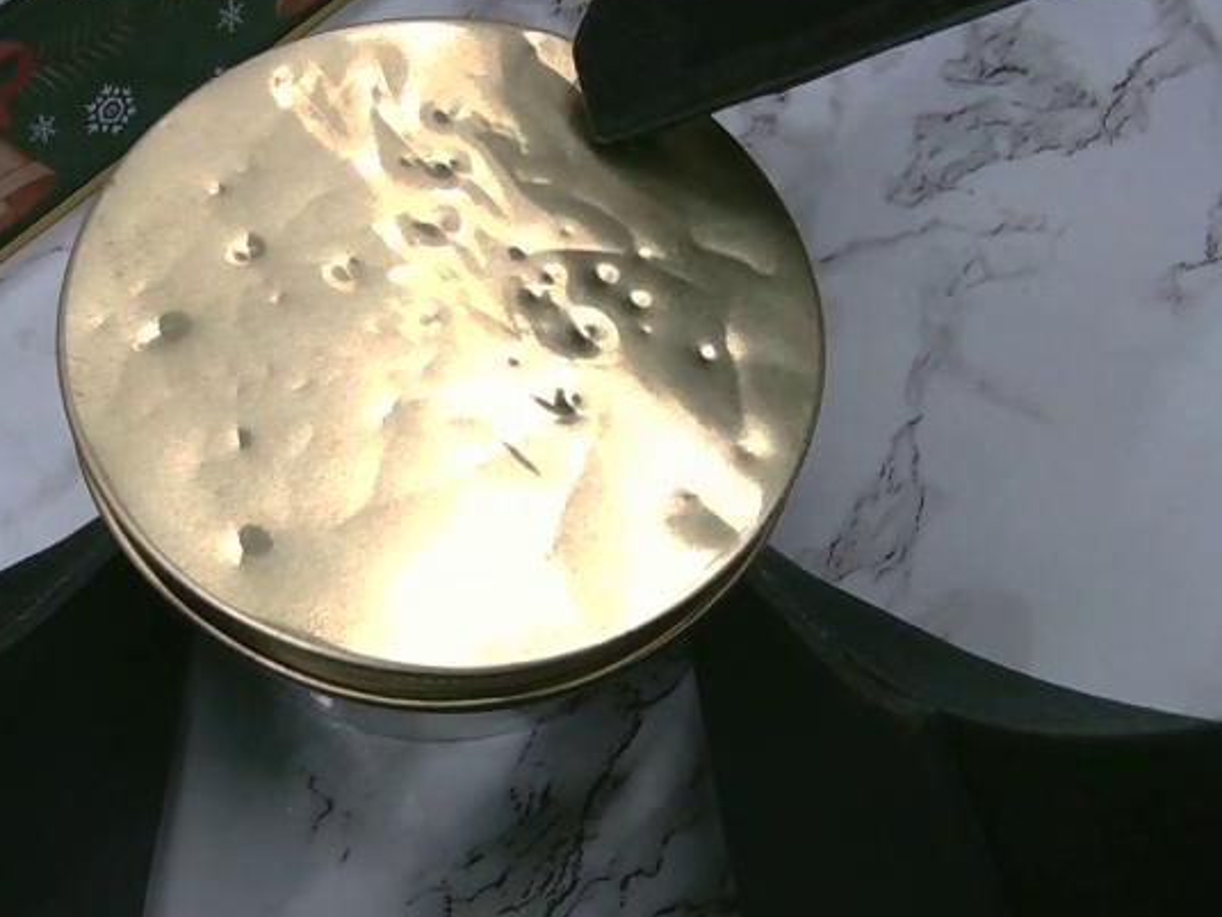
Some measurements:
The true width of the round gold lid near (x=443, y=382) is 8 cm.
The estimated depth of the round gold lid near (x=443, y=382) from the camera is 9 cm.
